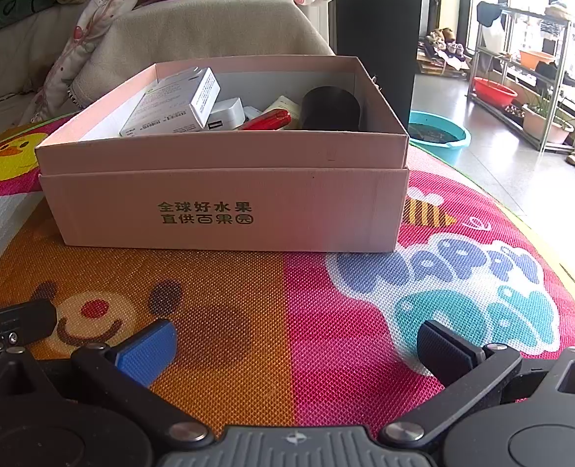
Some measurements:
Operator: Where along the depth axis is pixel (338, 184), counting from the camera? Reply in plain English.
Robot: From the viewpoint of this photo, pixel (338, 184) is 16.8 centimeters away.
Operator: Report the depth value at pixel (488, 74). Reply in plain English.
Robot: Measured from the camera, pixel (488, 74) is 226.4 centimeters away.
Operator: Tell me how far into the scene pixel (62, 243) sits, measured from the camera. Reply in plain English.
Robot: Judging by eye, pixel (62, 243) is 20.3 centimeters from the camera.
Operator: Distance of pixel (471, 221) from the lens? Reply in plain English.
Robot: The camera is separated from pixel (471, 221) by 22.1 centimeters.
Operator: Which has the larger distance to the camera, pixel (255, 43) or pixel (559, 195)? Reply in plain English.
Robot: Of pixel (255, 43) and pixel (559, 195), the more distant from the viewpoint is pixel (559, 195).
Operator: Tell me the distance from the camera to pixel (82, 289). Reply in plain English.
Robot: From the viewpoint of this photo, pixel (82, 289) is 17.4 centimeters away.
